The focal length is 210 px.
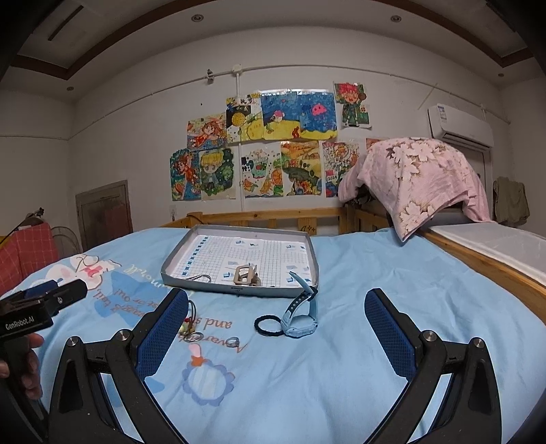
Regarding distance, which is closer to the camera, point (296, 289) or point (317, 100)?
point (296, 289)

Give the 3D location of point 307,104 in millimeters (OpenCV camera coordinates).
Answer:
(229, -868, 1246)

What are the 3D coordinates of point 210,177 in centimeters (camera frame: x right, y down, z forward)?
(-45.2, -37.6, 139.7)

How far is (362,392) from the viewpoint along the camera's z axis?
6.04 inches

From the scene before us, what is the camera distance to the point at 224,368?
22.5 cm

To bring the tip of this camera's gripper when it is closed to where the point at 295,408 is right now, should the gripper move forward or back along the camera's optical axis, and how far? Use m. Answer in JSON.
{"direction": "forward", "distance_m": 0.025}

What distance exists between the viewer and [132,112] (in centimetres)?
131.6

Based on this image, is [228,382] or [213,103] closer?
[228,382]

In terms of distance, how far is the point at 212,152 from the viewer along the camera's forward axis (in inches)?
53.50

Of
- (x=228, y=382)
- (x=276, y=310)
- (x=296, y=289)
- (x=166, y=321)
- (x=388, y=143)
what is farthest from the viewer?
(x=388, y=143)

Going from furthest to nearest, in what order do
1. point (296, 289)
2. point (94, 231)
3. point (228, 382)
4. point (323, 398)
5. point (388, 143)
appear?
point (94, 231) → point (388, 143) → point (296, 289) → point (228, 382) → point (323, 398)

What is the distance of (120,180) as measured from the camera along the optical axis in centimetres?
145.4

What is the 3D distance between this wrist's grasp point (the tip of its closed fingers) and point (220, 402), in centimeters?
17.0

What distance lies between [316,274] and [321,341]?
20.7 centimetres

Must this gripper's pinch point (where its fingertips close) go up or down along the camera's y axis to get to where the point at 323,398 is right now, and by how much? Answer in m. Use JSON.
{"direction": "down", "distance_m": 0.135}

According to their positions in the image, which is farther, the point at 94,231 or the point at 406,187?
the point at 94,231

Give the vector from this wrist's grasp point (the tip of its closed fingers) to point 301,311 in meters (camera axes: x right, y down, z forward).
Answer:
(0.048, 0.113, 0.237)

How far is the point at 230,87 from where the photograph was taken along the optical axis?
1248 mm

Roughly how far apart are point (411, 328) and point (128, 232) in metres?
2.020

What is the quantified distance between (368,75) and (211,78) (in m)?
1.192

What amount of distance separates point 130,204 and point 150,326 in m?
1.872

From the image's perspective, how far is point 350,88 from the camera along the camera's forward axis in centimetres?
119.1

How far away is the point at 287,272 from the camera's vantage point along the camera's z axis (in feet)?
1.645

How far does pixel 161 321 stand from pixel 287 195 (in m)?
1.352

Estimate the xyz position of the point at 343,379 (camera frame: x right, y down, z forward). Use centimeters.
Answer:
(7.4, 16.1, 17.6)

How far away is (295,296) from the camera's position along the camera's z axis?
0.418 metres

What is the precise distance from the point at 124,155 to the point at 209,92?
91.9 centimetres
